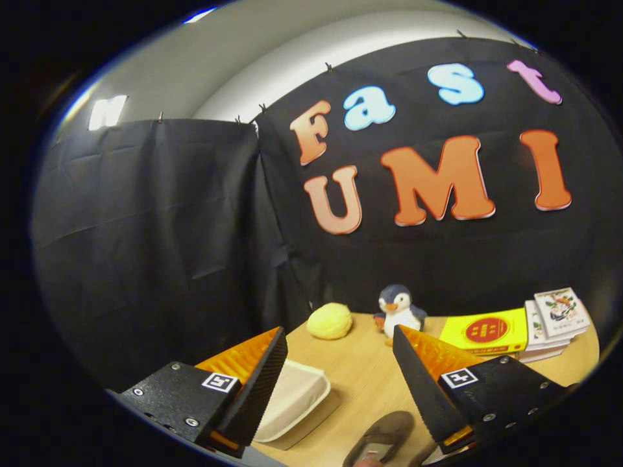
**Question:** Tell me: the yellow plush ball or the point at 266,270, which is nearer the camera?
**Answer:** The yellow plush ball

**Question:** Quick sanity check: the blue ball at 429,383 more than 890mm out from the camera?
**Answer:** Blue ball not visible

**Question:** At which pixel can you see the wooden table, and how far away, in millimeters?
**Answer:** 363,383, 402mm

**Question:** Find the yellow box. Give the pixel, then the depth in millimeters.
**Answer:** 486,331, 354mm

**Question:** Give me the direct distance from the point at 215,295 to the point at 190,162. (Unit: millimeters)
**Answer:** 804mm

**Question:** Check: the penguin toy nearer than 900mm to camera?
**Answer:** Yes

